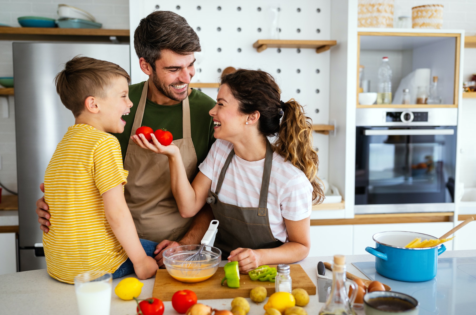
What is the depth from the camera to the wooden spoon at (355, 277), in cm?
116.1
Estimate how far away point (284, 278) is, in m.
1.015
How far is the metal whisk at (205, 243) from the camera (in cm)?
117.9
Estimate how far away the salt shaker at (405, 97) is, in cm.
277.5
